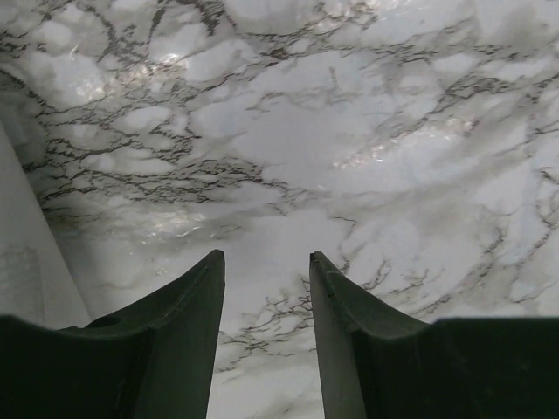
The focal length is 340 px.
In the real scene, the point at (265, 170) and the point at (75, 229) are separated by 10.3 cm, point to point.
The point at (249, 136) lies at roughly 16.9 cm from the camera.
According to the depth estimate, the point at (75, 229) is 17.4 cm from the camera.
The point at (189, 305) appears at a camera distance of 8.8 cm.
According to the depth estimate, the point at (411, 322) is 7.4 cm from the camera.
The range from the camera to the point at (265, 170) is 17.7 cm.
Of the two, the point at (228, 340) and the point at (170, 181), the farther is the point at (228, 340).
